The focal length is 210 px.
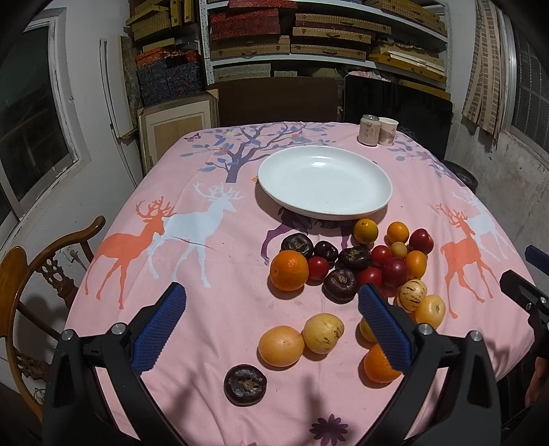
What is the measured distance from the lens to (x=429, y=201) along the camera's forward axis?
35.7cm

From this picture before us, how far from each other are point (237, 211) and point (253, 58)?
131.3cm

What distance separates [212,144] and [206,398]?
62.8 centimetres

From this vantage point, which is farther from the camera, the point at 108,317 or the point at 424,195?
the point at 424,195

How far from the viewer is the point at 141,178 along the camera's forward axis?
58.15 inches

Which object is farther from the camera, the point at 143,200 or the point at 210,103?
the point at 210,103

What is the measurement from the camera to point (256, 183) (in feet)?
1.383

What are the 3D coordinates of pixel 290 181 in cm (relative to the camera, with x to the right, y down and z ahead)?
(3.9, -8.9, 41.1)

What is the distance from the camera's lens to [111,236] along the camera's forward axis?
0.309 meters

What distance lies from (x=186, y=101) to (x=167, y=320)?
1.561 meters

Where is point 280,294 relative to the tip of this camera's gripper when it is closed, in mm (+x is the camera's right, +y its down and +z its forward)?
(12, 46, 113)

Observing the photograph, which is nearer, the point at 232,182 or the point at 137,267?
the point at 137,267

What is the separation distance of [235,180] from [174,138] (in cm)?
121.7

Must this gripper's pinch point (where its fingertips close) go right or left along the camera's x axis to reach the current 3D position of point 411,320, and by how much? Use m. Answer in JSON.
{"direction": "right", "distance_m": 0.060}

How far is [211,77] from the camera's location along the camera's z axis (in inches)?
46.12

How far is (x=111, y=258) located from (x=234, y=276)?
0.214 m

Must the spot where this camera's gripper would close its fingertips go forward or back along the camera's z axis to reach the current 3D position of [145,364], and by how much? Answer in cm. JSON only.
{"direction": "back", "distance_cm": 7.3}

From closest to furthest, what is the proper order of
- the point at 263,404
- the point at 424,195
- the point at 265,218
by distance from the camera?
the point at 263,404
the point at 265,218
the point at 424,195

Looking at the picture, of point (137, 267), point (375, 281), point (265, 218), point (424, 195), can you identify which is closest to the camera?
point (375, 281)

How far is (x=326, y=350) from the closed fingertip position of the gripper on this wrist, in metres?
0.104

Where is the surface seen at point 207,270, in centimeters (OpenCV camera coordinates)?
(-8.5, 5.9, 26.7)

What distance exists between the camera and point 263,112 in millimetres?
1311

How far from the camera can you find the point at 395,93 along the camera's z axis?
107.2 centimetres

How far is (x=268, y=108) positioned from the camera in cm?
129.2

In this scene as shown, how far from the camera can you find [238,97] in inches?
48.80

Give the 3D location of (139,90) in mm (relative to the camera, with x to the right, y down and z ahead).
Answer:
(-1063, -1095, 1194)

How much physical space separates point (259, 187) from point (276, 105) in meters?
1.153
